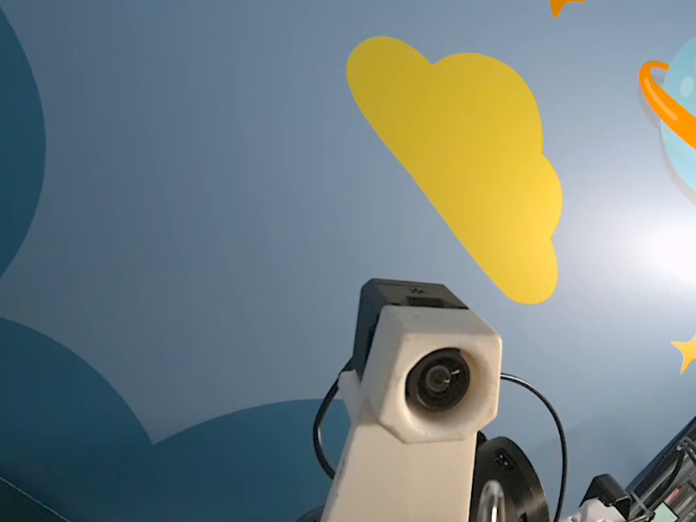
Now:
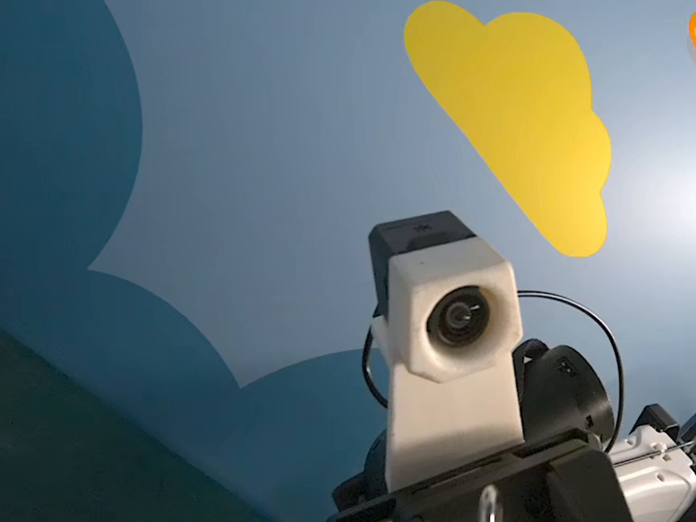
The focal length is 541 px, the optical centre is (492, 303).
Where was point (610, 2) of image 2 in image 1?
[562, 47]
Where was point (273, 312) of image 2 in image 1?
[193, 361]
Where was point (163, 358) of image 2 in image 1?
[62, 413]
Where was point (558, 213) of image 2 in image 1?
[508, 258]
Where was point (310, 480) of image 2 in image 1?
out of view
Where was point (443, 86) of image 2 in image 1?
[388, 124]
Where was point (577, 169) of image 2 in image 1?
[528, 214]
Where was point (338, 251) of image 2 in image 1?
[270, 295]
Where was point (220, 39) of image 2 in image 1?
[141, 62]
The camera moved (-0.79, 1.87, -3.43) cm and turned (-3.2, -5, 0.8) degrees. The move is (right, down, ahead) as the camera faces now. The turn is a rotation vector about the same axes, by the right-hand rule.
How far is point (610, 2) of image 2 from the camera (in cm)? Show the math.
Same point in image 1: (562, 47)
Lens distortion: small, but non-square pixels can throw off triangulation
Depth by eye: about 63.4 cm
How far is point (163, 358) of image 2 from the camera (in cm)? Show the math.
Same point in image 1: (62, 413)
Lens distortion: small, but non-square pixels can throw off triangulation
Depth by eye: about 65.1 cm
